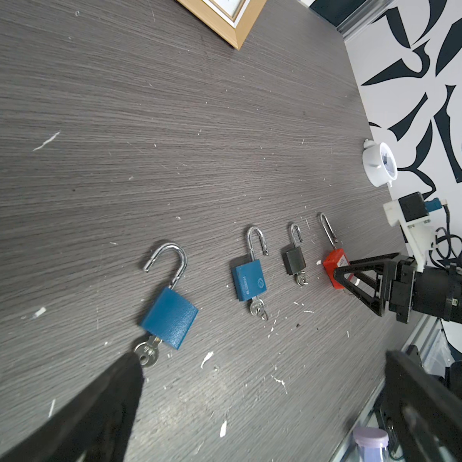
Prompt: Which direction, left or right, would the black padlock at <293, 258> travel in this view if relocated to the gripper's other side?
Response: Left

Prompt: If you push the black padlock at <293, 258> sideways from its left side, as seen from the camera, does it move away from the gripper or toward the gripper?
Response: Away from the gripper

